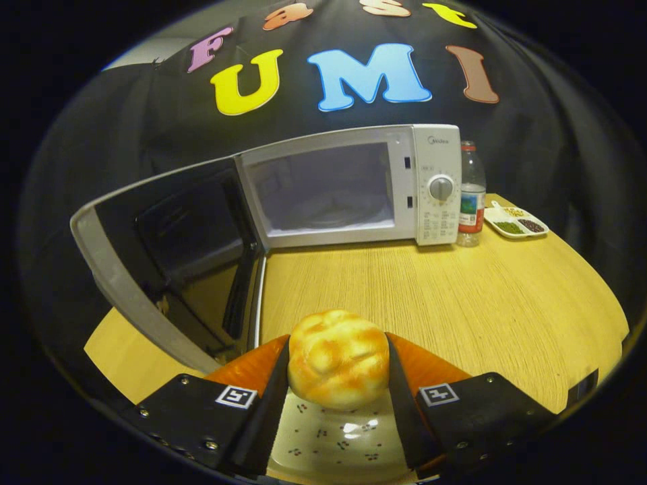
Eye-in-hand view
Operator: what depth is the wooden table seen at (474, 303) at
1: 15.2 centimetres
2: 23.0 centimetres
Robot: 2
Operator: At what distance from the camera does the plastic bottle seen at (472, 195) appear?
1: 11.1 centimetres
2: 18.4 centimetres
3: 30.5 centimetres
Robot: 3
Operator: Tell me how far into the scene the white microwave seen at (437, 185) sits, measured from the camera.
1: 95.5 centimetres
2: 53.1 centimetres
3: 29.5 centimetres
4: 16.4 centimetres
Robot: 3
